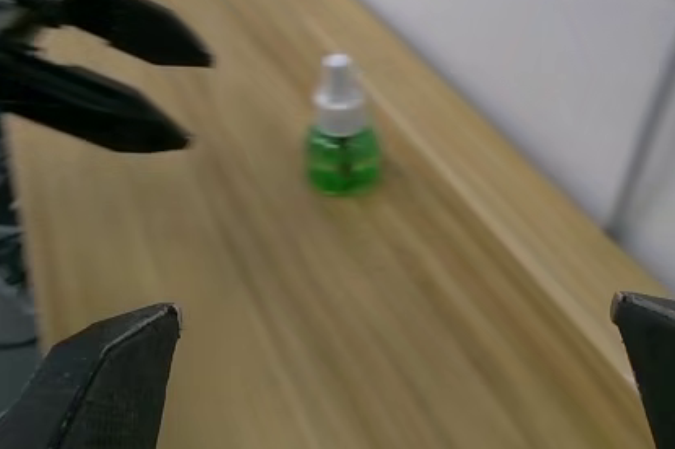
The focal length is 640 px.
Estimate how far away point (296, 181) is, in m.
0.42
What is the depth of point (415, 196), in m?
0.41
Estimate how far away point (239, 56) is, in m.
0.53
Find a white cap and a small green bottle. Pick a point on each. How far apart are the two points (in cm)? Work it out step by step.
White cap: at (340, 96), depth ≈ 38.7 cm
Small green bottle: at (344, 156), depth ≈ 40.4 cm
Gap across the image ≈ 3.4 cm
Depth gap = 40.4 - 38.7 = 1.7 cm
Distance = sqrt(gap across the image^2 + depth gap^2) = sqrt(3.4^2 + 1.7^2) = 3.8 cm
